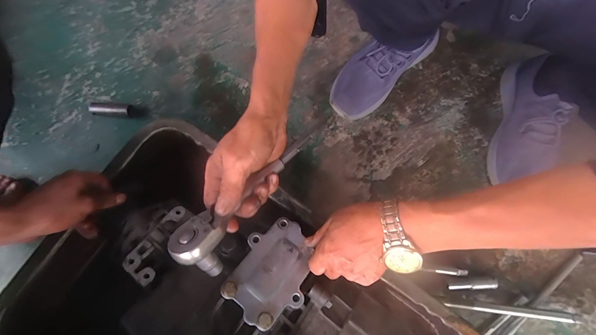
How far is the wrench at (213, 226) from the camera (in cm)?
32.9
